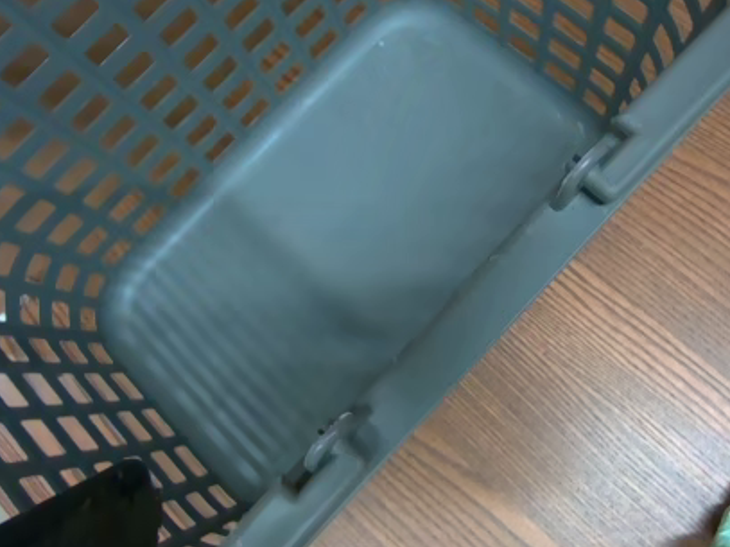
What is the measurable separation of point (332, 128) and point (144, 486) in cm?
40.2

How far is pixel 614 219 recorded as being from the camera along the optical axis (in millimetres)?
411

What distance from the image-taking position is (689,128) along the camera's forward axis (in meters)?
0.136

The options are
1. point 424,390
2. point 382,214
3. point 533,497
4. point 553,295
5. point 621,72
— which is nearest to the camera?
point 424,390

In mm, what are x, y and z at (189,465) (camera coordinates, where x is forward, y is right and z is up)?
(421, -121, -134)

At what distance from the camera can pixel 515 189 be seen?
41.9 cm

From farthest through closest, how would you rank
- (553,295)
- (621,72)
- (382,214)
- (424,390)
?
(382,214) → (553,295) → (621,72) → (424,390)

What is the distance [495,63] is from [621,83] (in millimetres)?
113

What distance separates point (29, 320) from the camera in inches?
15.73

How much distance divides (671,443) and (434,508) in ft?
0.552

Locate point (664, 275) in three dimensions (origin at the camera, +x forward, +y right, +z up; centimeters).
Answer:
(39.2, 21.4, -0.1)

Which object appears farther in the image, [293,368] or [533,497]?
[293,368]

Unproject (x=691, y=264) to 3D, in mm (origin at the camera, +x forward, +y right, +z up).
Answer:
(389, 233, 7)

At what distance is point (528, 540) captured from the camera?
1.234ft

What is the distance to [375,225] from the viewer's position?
1.445 feet

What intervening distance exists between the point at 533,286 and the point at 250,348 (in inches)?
12.97

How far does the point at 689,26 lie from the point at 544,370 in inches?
9.16

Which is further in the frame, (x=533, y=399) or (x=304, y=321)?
(x=304, y=321)

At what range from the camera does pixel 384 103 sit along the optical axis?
0.458m

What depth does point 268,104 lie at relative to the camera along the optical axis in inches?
17.94

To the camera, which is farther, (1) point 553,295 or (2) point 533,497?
(1) point 553,295

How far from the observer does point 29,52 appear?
0.323m

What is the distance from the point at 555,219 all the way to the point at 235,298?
34.4 centimetres
